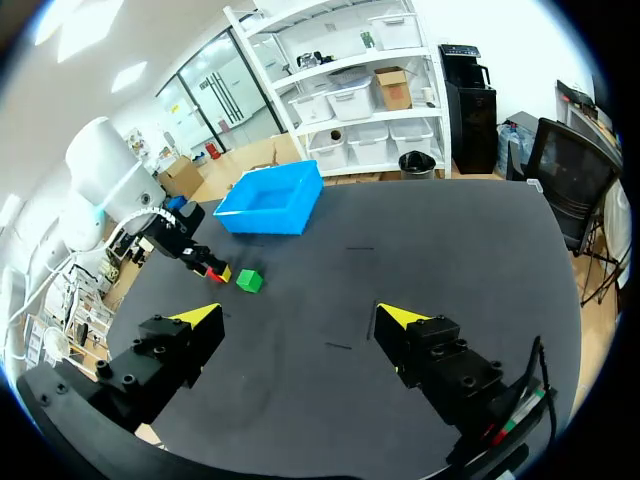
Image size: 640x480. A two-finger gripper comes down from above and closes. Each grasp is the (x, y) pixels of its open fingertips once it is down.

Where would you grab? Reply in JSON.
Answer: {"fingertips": [[246, 300], [257, 268]]}

